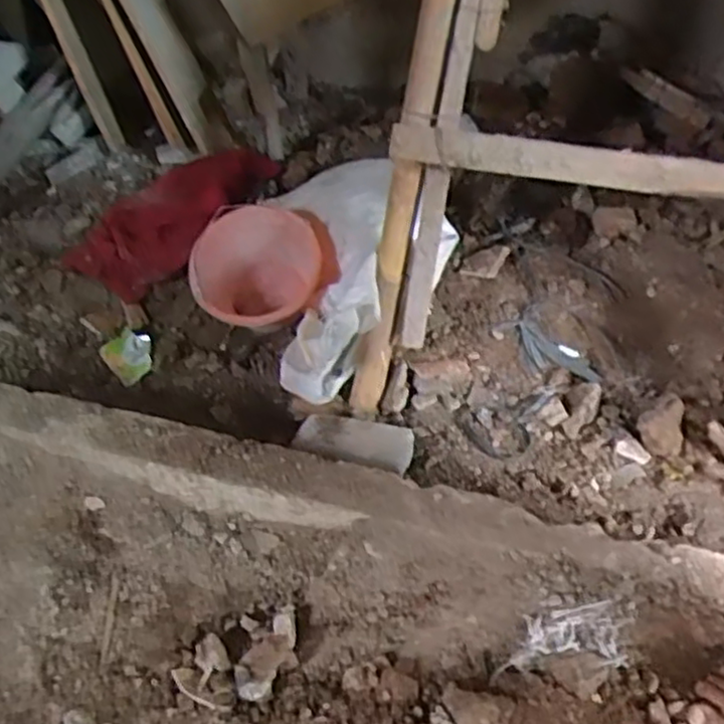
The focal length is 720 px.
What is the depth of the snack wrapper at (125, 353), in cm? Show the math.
Endpoints: (110, 370), (150, 338)
Physical span ~ 10.3 cm
Span in pixels = sqrt((150 - 110)**2 + (370 - 338)**2) = 51 px
Distance = focal length * physical span / span in pixels = 720 * 10.3 / 51 = 145.4 cm
